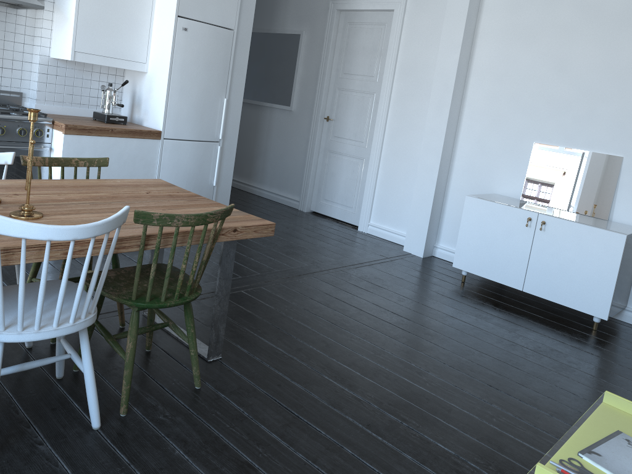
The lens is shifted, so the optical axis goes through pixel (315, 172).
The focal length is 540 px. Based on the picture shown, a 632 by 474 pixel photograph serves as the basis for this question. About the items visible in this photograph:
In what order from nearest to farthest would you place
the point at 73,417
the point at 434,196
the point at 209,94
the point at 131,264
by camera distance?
the point at 73,417, the point at 131,264, the point at 209,94, the point at 434,196

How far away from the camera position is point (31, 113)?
2016 mm

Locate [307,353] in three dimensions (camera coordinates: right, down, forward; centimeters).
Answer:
(-5, 95, 285)

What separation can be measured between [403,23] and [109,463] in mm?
4748

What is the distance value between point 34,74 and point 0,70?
0.78 ft

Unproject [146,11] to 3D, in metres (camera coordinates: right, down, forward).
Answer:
(-1.40, -1.33, 4.48)

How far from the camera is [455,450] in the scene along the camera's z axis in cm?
220

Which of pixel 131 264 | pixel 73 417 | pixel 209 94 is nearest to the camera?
pixel 73 417

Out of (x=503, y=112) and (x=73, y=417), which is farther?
(x=503, y=112)

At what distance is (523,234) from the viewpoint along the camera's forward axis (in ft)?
13.6

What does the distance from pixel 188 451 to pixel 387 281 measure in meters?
2.55

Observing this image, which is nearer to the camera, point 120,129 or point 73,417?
point 73,417

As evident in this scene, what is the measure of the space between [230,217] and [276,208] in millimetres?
3831

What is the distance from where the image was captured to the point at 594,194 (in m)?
4.30

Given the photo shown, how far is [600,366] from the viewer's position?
3.26m

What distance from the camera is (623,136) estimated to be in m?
4.19

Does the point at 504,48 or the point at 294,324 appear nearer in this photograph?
the point at 294,324

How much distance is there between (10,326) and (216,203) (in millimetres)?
1201

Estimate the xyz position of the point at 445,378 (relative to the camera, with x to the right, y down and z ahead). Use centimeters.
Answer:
(67, 107, 282)

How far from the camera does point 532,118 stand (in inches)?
183

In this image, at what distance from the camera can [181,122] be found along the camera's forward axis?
454cm

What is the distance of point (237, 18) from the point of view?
15.6 ft

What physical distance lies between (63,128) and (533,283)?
11.9 ft
